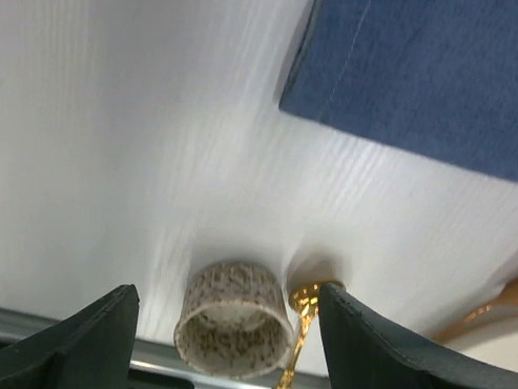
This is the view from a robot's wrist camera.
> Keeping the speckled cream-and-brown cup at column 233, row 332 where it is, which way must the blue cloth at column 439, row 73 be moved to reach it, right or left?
left
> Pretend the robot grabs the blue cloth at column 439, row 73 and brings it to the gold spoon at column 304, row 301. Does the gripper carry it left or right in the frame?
left
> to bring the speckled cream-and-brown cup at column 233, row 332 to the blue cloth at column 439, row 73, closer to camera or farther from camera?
closer
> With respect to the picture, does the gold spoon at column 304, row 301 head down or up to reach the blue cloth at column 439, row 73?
up
